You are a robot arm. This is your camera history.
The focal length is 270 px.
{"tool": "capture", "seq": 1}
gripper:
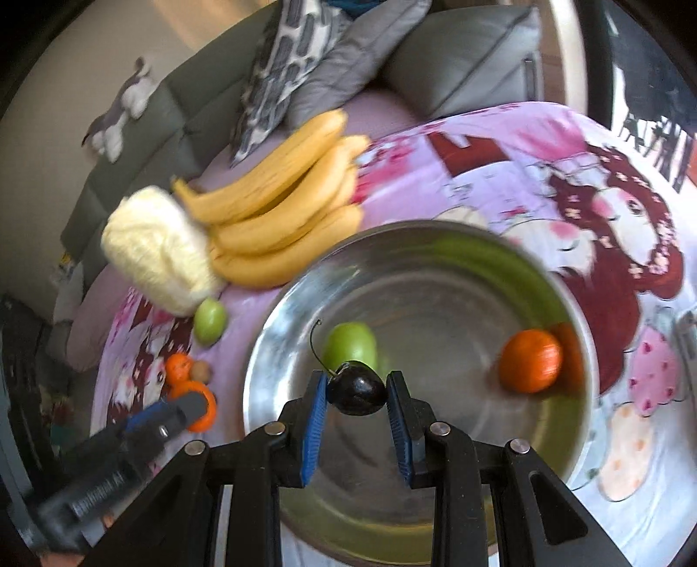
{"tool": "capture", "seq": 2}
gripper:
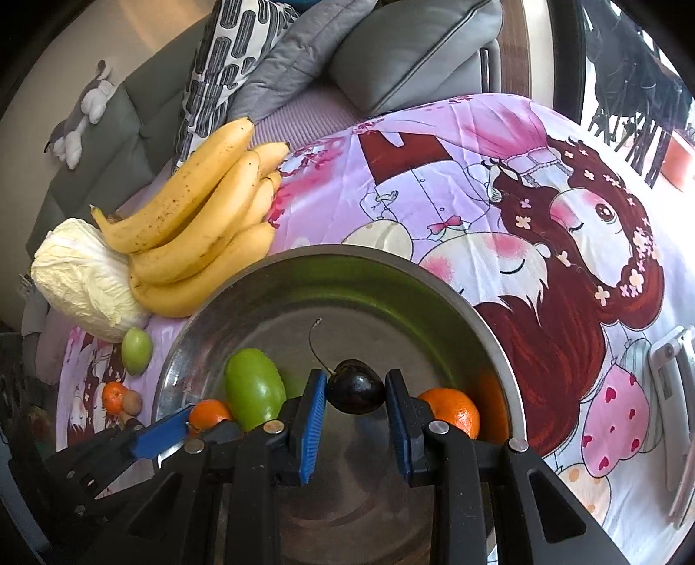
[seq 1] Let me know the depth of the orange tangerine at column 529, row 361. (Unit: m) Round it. Depth: 0.12 m.
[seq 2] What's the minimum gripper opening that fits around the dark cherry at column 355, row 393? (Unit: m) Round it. I'd estimate 0.03 m.
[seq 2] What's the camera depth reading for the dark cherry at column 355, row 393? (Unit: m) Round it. 0.11 m, roughly.
